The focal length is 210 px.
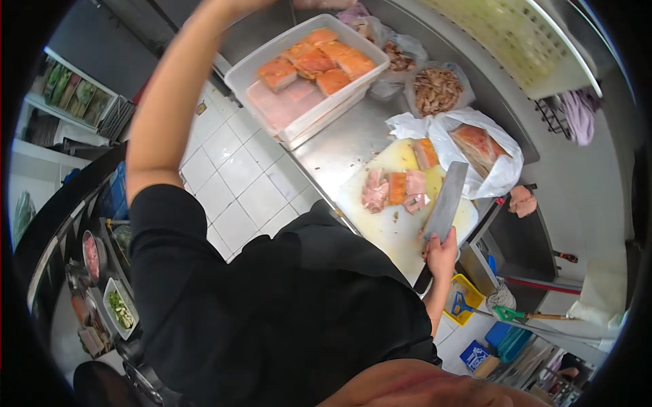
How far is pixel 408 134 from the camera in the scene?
591mm

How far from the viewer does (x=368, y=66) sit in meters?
0.455

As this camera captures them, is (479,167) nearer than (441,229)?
No

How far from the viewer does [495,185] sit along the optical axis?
1.650ft

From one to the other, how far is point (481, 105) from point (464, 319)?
138.1 centimetres

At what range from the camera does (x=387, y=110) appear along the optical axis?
673 mm

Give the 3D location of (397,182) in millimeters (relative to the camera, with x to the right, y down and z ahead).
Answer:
(184, -39, 545)

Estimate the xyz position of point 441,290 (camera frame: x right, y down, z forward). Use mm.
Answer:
(238, 200, 363)

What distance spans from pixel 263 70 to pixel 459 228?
75.2 centimetres

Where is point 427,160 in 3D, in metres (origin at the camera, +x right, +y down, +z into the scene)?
(0.274, -0.101, 0.535)

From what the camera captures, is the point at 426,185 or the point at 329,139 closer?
the point at 426,185

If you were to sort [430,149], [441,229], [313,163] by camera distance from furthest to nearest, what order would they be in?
[313,163] → [430,149] → [441,229]

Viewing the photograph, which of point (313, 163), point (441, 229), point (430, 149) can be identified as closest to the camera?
point (441, 229)

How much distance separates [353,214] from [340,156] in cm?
18.6

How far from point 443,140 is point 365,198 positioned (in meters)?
0.323

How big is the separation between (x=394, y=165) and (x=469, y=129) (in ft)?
0.971

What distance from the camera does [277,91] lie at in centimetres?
50.9

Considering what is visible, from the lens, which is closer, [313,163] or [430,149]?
[430,149]

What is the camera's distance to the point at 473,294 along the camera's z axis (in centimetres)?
114.5

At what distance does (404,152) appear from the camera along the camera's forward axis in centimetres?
60.2

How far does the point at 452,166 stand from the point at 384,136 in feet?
0.953

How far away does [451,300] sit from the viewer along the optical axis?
120.4 centimetres

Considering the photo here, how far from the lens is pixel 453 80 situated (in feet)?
1.708
